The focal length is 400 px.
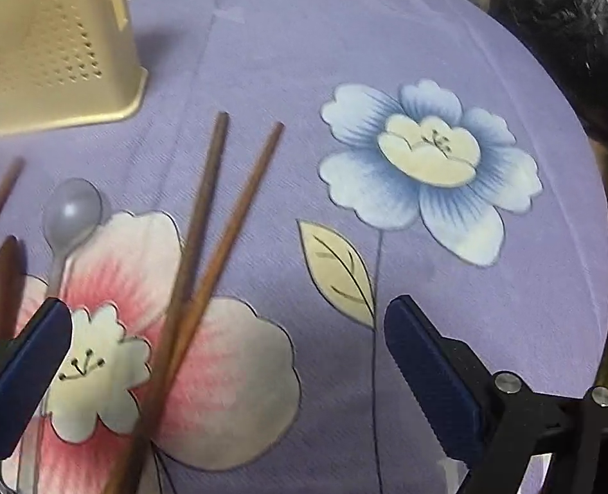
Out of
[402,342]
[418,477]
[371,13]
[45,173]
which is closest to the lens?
[402,342]

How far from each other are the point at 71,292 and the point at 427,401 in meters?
0.157

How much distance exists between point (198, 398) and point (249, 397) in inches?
0.77

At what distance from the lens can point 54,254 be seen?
17.2cm

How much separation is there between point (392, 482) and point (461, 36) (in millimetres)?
338

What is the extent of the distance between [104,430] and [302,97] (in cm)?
22.0

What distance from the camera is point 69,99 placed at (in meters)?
0.209

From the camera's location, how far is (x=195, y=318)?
16.2 centimetres

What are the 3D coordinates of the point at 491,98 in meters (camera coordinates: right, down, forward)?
(0.143, -0.101, 0.254)

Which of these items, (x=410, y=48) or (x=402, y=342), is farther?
(x=410, y=48)

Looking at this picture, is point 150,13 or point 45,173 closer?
point 45,173

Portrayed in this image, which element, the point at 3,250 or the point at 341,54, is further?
the point at 341,54

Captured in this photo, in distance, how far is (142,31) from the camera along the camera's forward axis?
295mm

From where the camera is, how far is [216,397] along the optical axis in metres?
0.145

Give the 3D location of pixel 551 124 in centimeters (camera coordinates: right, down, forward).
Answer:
(19.0, -8.0, 24.3)

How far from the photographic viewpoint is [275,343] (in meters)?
0.159

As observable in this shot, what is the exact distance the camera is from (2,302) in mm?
147

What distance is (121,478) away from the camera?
0.401ft

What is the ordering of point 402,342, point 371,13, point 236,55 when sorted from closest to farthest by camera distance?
point 402,342, point 236,55, point 371,13

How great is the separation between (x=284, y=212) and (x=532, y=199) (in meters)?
0.147

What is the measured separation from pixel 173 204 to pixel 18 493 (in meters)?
0.162

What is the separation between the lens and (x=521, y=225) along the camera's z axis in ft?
0.639

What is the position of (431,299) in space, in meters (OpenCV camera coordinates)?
(0.058, 0.025, 0.172)
